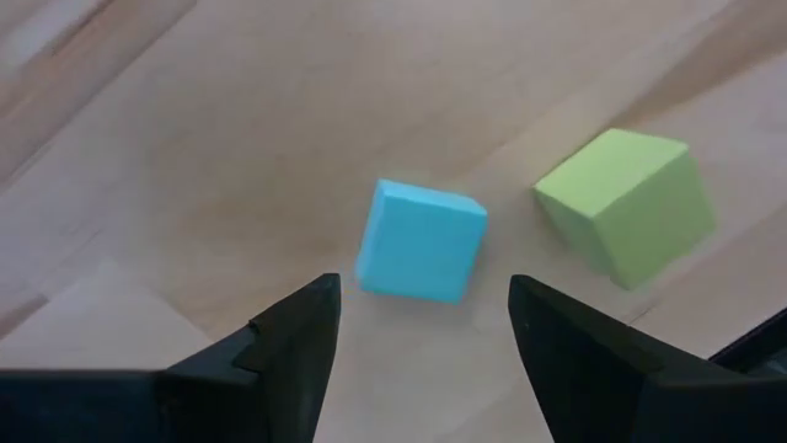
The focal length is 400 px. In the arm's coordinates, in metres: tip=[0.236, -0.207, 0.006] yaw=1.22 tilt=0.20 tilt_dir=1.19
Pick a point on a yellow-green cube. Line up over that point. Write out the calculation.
Yellow-green cube: at (627, 203)
Going straight down, the gripper lands at: (427, 285)
Error right in the picture ≈ 0.043 m
Error up in the picture ≈ 0.028 m
Picture right, in the arm's axes = (cos(yaw), sin(yaw)) = (cos(1.22), sin(1.22)) = (0.344, 0.939)
Picture up, in the arm's axes = (-sin(yaw), cos(yaw)) = (-0.939, 0.344)
Move = error right * picture right + error up * picture up = 0.043 * (0.344, 0.939) + 0.028 * (-0.939, 0.344) = (-0.012, 0.050) m
New position = tip + move = (0.236, -0.207) + (-0.012, 0.050) = (0.224, -0.157) m
Length of the move = sqrt((-0.012)^2 + 0.050^2) = 0.051 m
Lined up already (within 0.02 m)? 0.051 >= 0.02, so no
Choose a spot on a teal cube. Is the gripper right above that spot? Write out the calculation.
Teal cube: at (421, 240)
Going straight down, the gripper lands at: (427, 285)
Error right in the picture ≈ -0.003 m
Error up in the picture ≈ 0.014 m
Picture right, in the arm's axes = (cos(yaw), sin(yaw)) = (cos(1.22), sin(1.22)) = (0.344, 0.939)
Picture up, in the arm's axes = (-sin(yaw), cos(yaw)) = (-0.939, 0.344)
Move = error right * picture right + error up * picture up = -0.003 * (0.344, 0.939) + 0.014 * (-0.939, 0.344) = (-0.014, 0.002) m
New position = tip + move = (0.236, -0.207) + (-0.014, 0.002) = (0.222, -0.205) m
Length of the move = sqrt((-0.014)^2 + 0.002^2) = 0.014 m
Lined up (within 0.02 m)? 0.014 < 0.02, so yes
